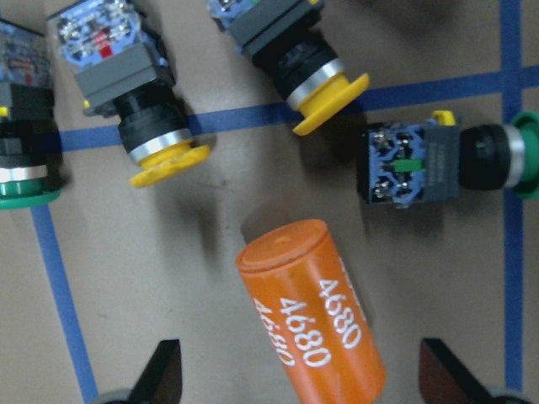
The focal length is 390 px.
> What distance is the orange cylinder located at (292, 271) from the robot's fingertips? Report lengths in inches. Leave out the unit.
1.2
